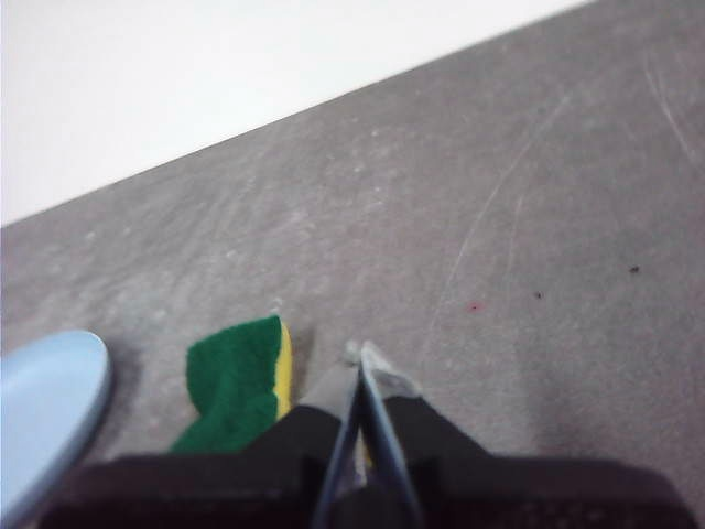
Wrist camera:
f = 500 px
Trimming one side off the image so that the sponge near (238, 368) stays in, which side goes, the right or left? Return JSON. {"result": "right"}
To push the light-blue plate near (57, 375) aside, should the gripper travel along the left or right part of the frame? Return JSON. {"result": "left"}
